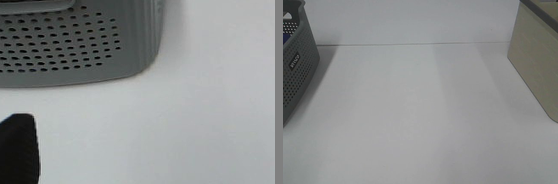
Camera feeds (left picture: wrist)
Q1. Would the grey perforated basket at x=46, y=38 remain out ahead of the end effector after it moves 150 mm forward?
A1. Yes

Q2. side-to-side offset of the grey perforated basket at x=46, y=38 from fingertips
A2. 0.11 m to the left

